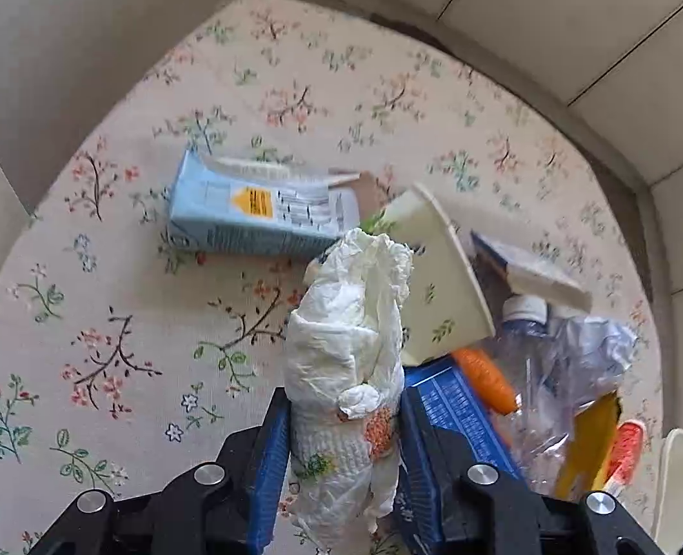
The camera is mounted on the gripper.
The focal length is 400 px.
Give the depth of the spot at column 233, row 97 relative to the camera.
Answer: 26.9 centimetres.
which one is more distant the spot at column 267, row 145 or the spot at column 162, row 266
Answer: The spot at column 267, row 145.
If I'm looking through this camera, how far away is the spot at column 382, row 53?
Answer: 33.5 centimetres.
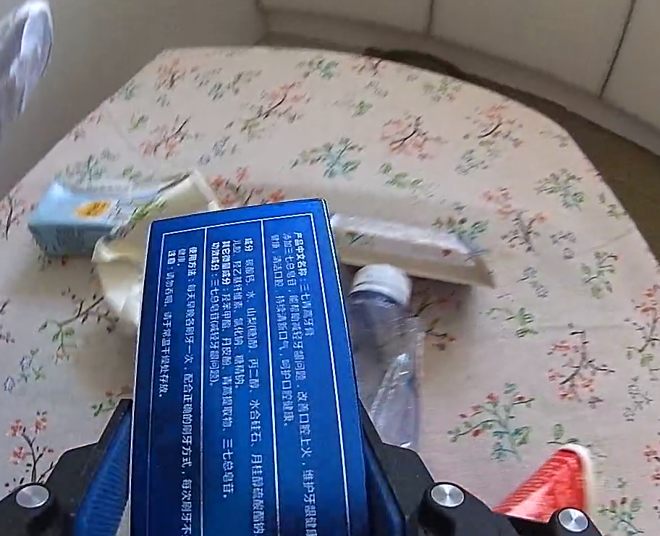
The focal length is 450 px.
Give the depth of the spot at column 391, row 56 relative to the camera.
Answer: 93.7 centimetres.
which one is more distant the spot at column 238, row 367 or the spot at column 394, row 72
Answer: The spot at column 394, row 72.
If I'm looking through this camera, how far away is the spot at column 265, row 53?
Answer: 42.4 centimetres.
